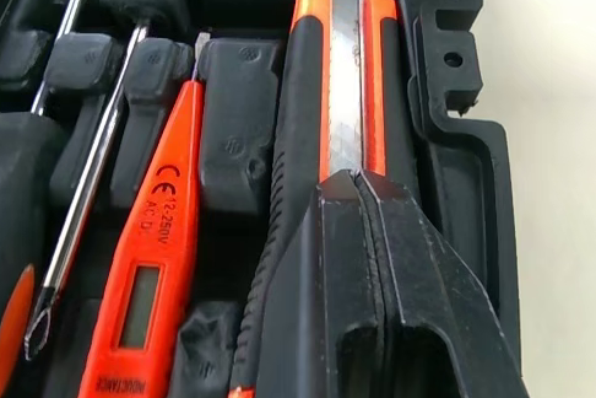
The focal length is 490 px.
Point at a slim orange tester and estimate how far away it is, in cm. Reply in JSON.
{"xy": [144, 284], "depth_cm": 10.5}
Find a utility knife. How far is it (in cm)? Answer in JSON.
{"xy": [340, 64], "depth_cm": 12.2}
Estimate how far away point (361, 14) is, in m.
0.13
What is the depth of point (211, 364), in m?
0.10
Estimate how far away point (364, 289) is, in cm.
6.1
